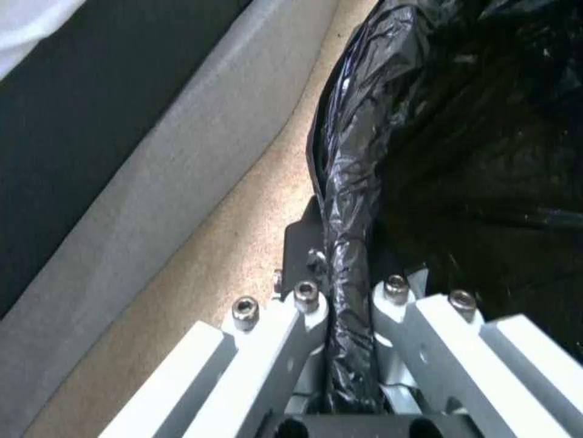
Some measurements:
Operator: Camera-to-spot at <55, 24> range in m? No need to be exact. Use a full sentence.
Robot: The z-distance from the camera to the spot at <55, 24> is 0.27 metres.
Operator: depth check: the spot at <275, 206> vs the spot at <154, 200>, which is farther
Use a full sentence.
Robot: Between the spot at <275, 206> and the spot at <154, 200>, the one lying at greater depth is the spot at <275, 206>.
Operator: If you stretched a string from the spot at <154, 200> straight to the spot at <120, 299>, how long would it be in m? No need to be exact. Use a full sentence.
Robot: In the real scene, the spot at <154, 200> and the spot at <120, 299> are separated by 0.14 metres, point to point.
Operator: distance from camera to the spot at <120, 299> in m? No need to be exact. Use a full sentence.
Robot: The range from the camera to the spot at <120, 299> is 0.48 metres.
